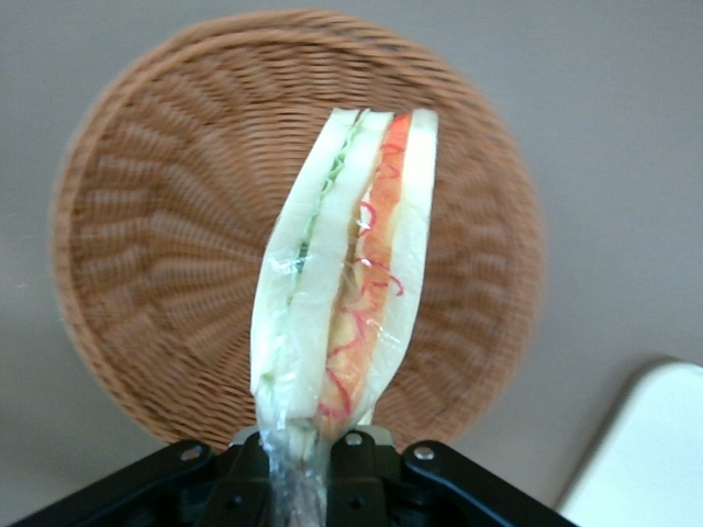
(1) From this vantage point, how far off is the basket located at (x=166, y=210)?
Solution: 29.0 cm from the camera.
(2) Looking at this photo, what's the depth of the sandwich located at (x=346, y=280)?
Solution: It's 13.5 cm away.
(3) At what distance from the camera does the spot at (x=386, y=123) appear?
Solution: The depth is 16.4 cm.
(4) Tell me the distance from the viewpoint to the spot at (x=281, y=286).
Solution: Close to 13.2 cm.
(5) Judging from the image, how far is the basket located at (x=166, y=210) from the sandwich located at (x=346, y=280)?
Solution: Looks like 20.4 cm.
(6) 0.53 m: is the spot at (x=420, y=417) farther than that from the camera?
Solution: no
